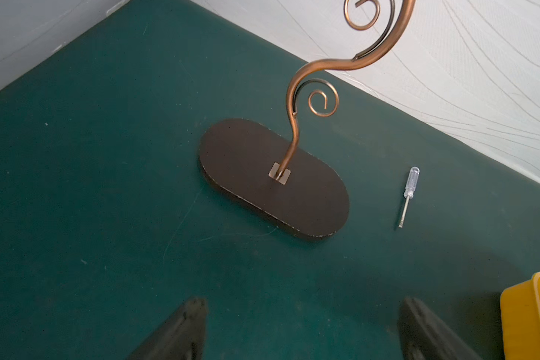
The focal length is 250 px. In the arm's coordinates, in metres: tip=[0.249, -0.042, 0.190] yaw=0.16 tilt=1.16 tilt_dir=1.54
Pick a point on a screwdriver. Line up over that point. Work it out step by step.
Screwdriver: at (412, 179)
Going straight down, the gripper lands at: (227, 350)
Offset right in the picture ≈ 0.283 m
Offset up in the picture ≈ 0.247 m
Picture right, in the arm's axes = (cos(yaw), sin(yaw)) = (cos(0.16), sin(0.16)) = (0.987, 0.159)
Picture up, in the arm's axes = (-sin(yaw), cos(yaw)) = (-0.159, 0.987)
Move = offset right × picture right + offset up × picture up = 0.283 × (0.987, 0.159) + 0.247 × (-0.159, 0.987) = (0.240, 0.289) m
Target = tip + move = (0.249, -0.042) + (0.240, 0.289) = (0.489, 0.247) m
Length of the move = √(0.240² + 0.289²) = 0.376 m
Lined up before moving (within 0.02 m)? 0.376 ≥ 0.02, so no
